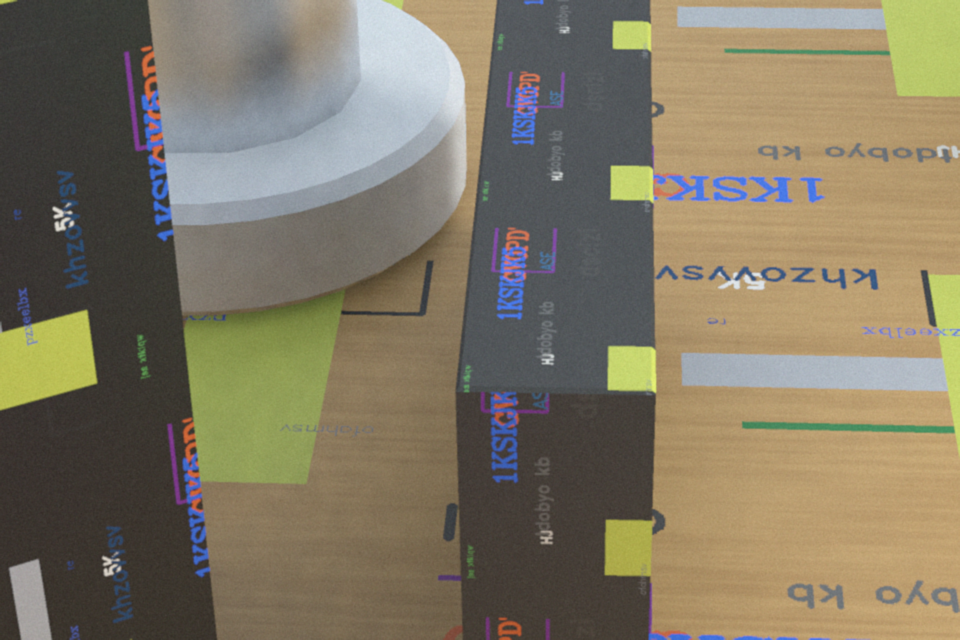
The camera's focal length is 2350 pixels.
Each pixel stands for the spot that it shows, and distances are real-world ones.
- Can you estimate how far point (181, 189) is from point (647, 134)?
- The real-world distance between point (647, 134) and point (181, 189) is approximately 15.2 centimetres.
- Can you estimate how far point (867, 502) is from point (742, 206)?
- The real-world distance between point (742, 206) and point (867, 502) is approximately 13.6 centimetres.
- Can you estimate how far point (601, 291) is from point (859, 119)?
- The real-world distance between point (859, 119) and point (601, 291) is approximately 26.7 centimetres.
